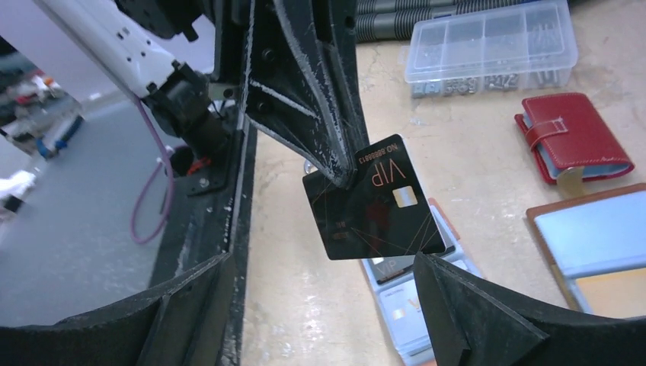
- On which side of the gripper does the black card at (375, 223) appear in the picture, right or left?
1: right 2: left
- 1
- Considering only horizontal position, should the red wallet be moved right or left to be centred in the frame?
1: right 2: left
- 2
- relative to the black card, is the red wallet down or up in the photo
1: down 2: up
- 2
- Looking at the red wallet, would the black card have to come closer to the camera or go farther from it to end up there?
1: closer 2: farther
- 2
